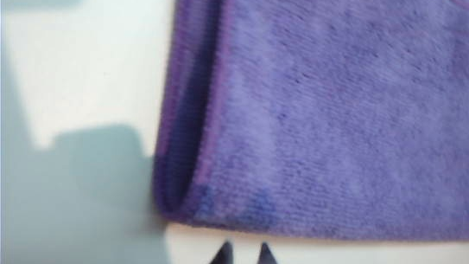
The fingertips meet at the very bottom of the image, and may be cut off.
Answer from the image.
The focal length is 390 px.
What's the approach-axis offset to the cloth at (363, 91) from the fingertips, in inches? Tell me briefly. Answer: It's 4.2 inches.
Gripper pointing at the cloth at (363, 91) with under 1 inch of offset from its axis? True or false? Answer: False.
